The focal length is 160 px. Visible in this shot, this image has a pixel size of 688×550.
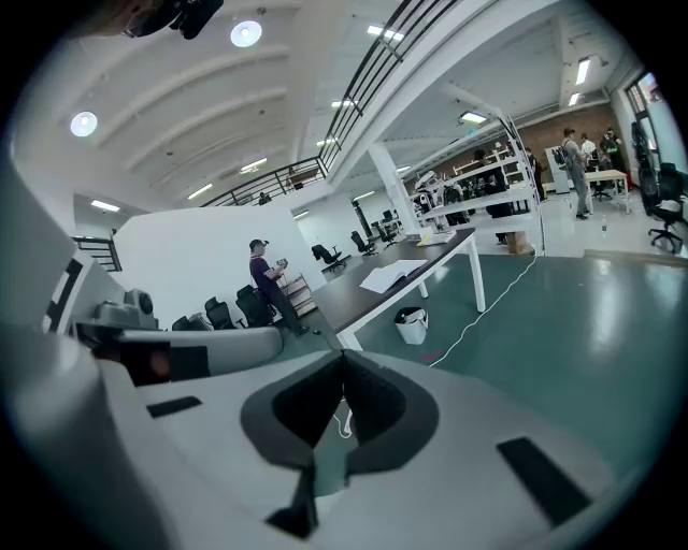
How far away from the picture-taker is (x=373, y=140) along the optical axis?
2.541 m

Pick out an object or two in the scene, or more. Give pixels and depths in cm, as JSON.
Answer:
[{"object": "book", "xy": [395, 276], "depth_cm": 86.5}]

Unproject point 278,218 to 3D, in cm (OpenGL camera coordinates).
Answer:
(-132.4, 110.2, -311.3)

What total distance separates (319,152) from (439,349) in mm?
5957

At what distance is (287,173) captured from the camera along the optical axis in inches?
176.04

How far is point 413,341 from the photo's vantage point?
1.302 meters

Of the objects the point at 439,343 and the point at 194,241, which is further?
the point at 194,241

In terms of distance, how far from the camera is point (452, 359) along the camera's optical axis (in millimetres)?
1007

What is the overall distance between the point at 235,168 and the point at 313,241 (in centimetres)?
355.3

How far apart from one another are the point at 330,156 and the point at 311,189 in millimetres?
1184

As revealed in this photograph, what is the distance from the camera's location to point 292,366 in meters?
0.078

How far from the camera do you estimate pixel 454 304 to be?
1510mm

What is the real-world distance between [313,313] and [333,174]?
3.897m

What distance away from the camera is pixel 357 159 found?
3.253 m

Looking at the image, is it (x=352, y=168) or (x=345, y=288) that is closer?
(x=345, y=288)

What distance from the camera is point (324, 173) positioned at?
15.910 ft

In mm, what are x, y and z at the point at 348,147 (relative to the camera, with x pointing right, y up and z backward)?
(119, 2796, -3117)

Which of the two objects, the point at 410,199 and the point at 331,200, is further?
the point at 331,200
